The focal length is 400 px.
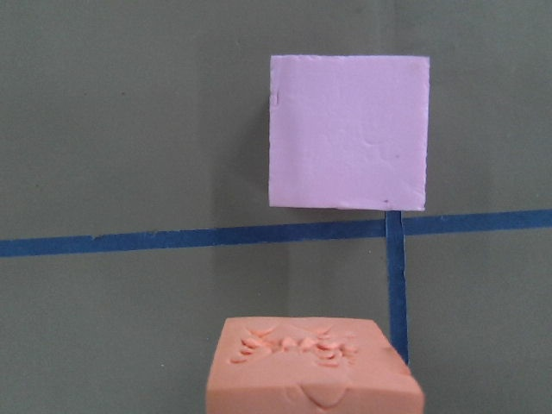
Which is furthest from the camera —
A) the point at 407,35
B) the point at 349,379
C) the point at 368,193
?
the point at 407,35

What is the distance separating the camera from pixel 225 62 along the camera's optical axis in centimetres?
21.5

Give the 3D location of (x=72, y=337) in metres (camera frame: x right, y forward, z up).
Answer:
(-0.115, 0.226, -0.073)

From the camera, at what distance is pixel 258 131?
21.7 cm

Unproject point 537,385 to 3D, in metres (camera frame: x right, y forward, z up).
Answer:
(0.147, 0.223, -0.099)

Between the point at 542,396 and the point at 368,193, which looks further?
the point at 542,396

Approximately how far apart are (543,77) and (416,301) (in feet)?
0.453

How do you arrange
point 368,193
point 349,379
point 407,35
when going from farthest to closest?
point 407,35, point 368,193, point 349,379

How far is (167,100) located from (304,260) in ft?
0.378

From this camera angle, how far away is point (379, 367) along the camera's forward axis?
0.395 ft

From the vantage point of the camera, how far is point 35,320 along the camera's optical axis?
0.226m

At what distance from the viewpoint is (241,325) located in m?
0.146

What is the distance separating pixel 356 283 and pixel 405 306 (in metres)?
0.030

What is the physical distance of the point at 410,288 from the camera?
0.221m

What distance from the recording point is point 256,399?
110mm

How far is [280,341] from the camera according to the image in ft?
0.443

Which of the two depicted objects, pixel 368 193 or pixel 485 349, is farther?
pixel 485 349

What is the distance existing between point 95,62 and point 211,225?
10.8 cm

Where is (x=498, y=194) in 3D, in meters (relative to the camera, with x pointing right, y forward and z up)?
(0.121, 0.217, 0.008)

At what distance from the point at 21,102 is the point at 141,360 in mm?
158

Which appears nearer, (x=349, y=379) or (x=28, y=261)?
(x=349, y=379)

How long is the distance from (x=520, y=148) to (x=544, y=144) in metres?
0.013

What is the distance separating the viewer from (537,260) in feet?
0.717
